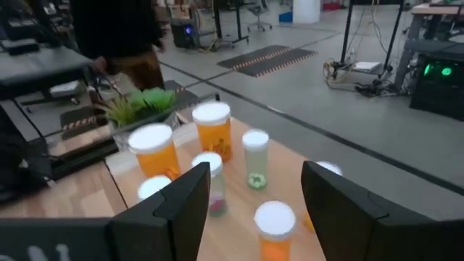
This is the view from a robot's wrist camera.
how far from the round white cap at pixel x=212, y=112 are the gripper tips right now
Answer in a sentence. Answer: The distance separating the round white cap at pixel x=212, y=112 from the fingertips is 17.6 centimetres.
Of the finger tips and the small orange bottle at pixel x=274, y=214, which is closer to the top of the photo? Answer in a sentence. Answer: The finger tips are nearer the top of the photo than the small orange bottle at pixel x=274, y=214.
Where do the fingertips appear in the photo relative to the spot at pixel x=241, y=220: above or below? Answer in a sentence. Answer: The fingertips appear above the spot at pixel x=241, y=220 in the photo.
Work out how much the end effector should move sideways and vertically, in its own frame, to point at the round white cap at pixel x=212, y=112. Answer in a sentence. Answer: It's 3.9 centimetres left and 2.1 centimetres down in the gripper's frame.
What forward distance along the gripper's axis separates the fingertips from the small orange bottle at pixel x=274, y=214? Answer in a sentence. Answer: Depth-wise, along the approach, the small orange bottle at pixel x=274, y=214 lies in front of the fingers by 3.2 centimetres.
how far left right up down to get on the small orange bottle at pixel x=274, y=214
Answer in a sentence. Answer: Aiming the tool tip at the small orange bottle at pixel x=274, y=214 without moving forward requires 1.5 centimetres right and 5.2 centimetres down.
